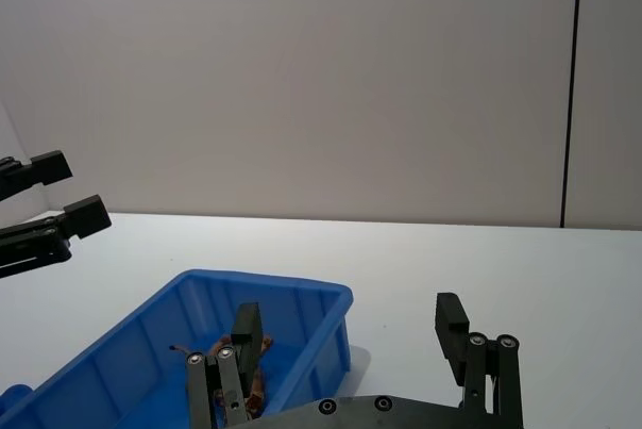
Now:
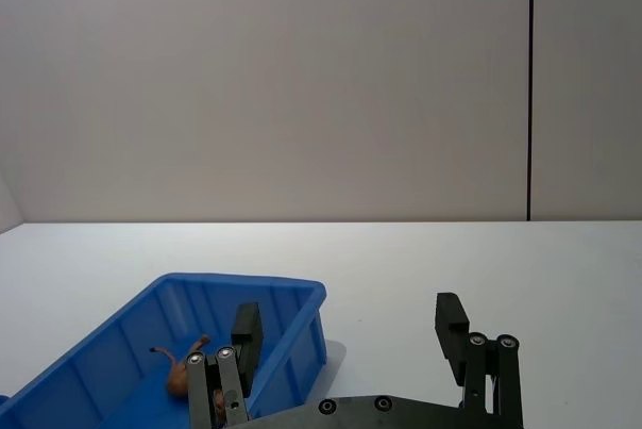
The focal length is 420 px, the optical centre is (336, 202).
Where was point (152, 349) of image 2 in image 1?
[172, 347]
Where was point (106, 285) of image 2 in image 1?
[127, 278]
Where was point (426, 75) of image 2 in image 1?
[460, 72]
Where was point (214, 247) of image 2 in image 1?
[234, 243]
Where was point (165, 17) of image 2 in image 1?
[192, 9]
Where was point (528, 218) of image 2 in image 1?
[562, 224]
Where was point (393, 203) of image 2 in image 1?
[419, 205]
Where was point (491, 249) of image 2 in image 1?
[523, 256]
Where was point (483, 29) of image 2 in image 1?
[522, 25]
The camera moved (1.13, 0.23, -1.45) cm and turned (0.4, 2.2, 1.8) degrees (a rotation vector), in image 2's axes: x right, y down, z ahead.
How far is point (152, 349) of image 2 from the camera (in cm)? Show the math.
Match in image 1: (172, 347)
Lens distortion: small
Without the rotation = (172, 347) rotated by (-0.4, -2.2, -1.8) degrees = (157, 358)
Disparity in y = 358 − 349 = 9 px, too small to triangulate
Depth by eye ≈ 38.2 cm
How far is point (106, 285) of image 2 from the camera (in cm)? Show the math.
Match in image 1: (127, 278)
Lens distortion: small
Without the rotation = (127, 278) rotated by (-0.4, -2.2, -1.8) degrees = (109, 290)
Disparity in y = 290 − 285 = 5 px, too small to triangulate
Depth by eye ≈ 56.1 cm
